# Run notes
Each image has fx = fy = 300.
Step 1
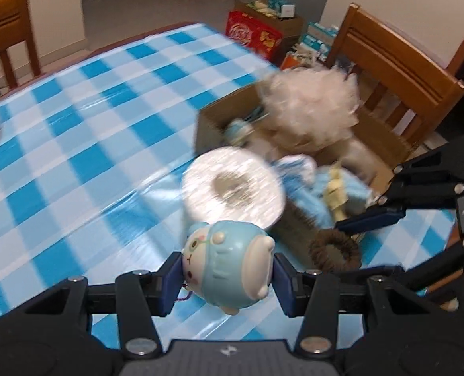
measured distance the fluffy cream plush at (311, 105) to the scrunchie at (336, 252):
0.230 m.
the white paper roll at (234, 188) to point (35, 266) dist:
0.253 m.
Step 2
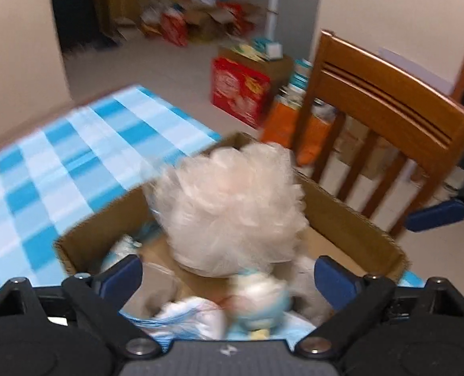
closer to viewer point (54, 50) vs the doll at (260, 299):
The doll at (260, 299).
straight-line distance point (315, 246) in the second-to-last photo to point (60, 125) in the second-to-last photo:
0.423 m.
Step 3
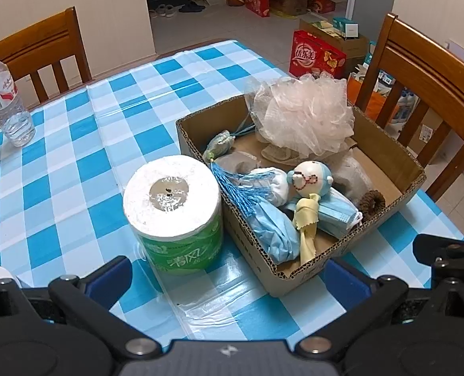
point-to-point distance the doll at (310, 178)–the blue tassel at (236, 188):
0.084 m.
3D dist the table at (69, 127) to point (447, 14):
1.743 m.
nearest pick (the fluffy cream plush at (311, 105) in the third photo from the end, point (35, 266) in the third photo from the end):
Point (35, 266) in the third photo from the end.
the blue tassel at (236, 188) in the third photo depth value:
0.340 m.
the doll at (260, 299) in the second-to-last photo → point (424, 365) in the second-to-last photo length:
0.180 m.
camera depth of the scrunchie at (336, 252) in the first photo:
0.195 m.
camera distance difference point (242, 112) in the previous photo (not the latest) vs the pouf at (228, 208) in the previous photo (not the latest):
1.531 m.
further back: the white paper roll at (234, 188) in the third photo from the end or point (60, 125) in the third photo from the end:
Point (60, 125) in the third photo from the end.
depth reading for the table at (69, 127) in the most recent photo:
0.503 m.
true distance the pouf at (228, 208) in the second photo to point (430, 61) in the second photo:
1.482 m.
